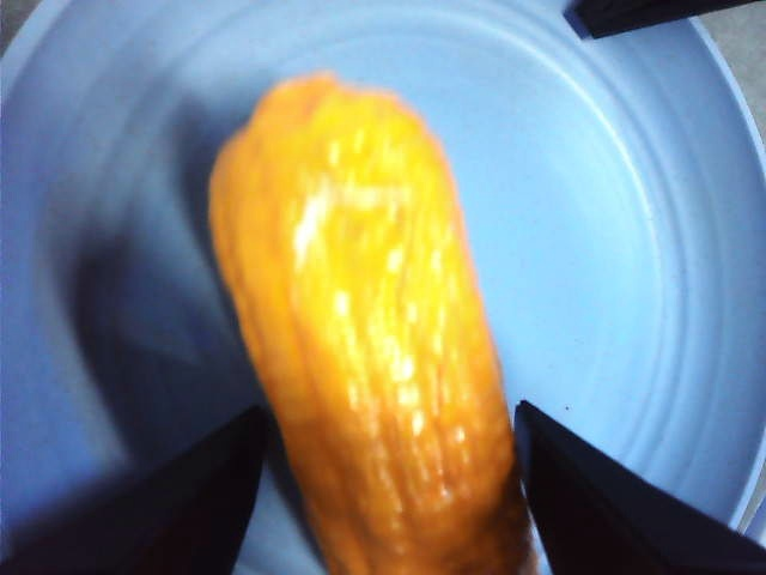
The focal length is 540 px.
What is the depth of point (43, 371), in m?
0.099
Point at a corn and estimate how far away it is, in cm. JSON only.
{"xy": [371, 359], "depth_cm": 8.9}
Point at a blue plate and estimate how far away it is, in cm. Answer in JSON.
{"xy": [622, 240], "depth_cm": 17.4}
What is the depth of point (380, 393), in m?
0.090
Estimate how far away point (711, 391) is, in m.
0.180
